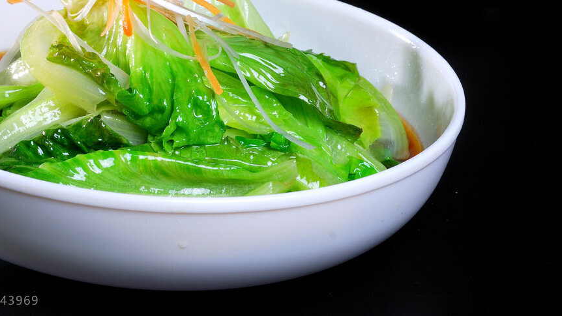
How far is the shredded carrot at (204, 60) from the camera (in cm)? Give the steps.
Edges: (185, 17), (218, 94)
Actual size ≈ 3.5 cm
Size in pixels = sqrt((218 - 185)^2 + (94 - 17)^2) = 84 px
Focal length ≈ 2110 px
Depth = focal length * actual size / size in pixels = 2110 * 3.5 / 84 = 87.9 cm
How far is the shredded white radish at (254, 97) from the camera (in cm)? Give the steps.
Edges: (201, 25), (306, 148)
Actual size ≈ 6.9 cm
Size in pixels = sqrt((306 - 201)^2 + (148 - 25)^2) = 162 px
Depth = focal length * actual size / size in pixels = 2110 * 6.9 / 162 = 89.9 cm
